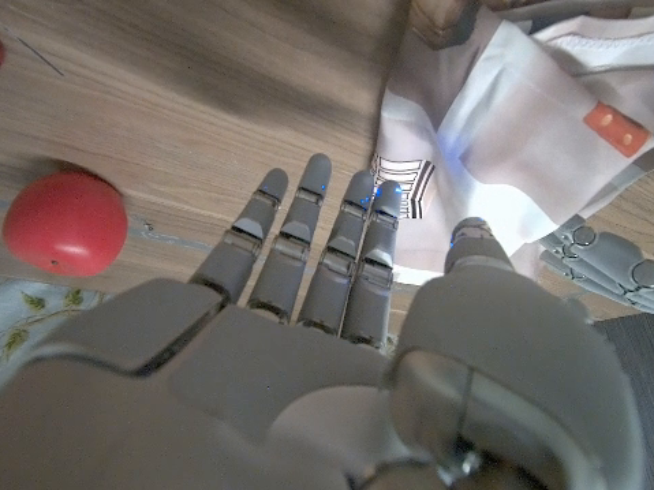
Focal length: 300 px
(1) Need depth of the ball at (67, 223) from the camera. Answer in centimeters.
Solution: Around 23.4 centimeters.
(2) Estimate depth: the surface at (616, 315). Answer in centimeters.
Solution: Around 55.7 centimeters.
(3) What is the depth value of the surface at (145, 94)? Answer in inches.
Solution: Around 7.7 inches.
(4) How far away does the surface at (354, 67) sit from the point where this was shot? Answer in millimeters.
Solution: Around 172 millimeters.
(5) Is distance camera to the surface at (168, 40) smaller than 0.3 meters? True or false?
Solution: True.
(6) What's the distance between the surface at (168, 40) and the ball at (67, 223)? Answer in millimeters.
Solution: Around 154 millimeters.
